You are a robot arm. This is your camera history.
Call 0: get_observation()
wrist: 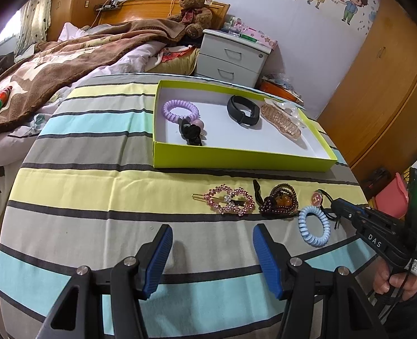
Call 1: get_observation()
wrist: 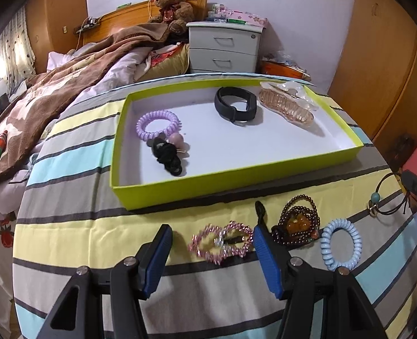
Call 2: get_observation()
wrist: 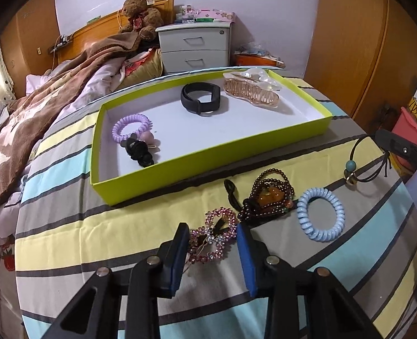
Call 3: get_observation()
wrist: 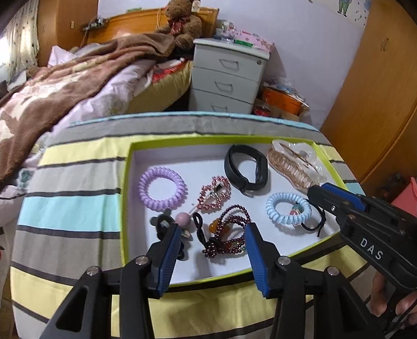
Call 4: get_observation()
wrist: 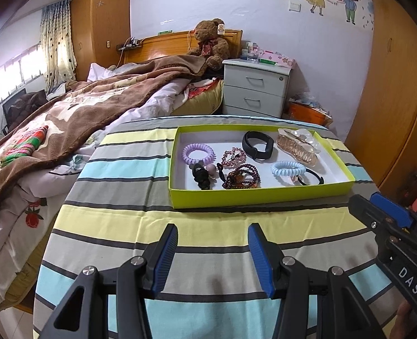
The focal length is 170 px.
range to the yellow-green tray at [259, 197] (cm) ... 19.6
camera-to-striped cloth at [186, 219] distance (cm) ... 19.0
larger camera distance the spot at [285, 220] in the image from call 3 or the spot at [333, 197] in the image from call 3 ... spot at [285, 220] in the image from call 3
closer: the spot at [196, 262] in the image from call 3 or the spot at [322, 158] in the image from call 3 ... spot at [196, 262] in the image from call 3
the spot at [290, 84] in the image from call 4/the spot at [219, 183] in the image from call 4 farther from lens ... spot at [290, 84] in the image from call 4
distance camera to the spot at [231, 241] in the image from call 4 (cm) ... 17.0
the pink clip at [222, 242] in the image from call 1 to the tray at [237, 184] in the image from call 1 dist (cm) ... 4.8
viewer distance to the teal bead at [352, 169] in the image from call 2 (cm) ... 13.3
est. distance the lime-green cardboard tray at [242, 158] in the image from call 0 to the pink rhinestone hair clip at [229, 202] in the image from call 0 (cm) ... 4.9
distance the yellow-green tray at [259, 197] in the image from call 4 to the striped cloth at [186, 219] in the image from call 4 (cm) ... 8.9
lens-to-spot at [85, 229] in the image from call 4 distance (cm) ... 16.9
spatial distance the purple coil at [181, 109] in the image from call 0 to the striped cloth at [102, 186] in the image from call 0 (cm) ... 15.6
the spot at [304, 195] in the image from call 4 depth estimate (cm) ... 20.1
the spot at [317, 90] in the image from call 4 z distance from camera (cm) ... 107.5
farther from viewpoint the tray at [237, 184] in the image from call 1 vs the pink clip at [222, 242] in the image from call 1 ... tray
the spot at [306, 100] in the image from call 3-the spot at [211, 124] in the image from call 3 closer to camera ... spot at [211, 124] in the image from call 3
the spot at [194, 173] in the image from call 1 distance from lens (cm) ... 15.3
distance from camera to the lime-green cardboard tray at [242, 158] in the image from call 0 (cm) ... 17.7
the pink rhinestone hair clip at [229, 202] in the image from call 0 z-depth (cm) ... 15.9
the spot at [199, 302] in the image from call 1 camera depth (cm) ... 9.0
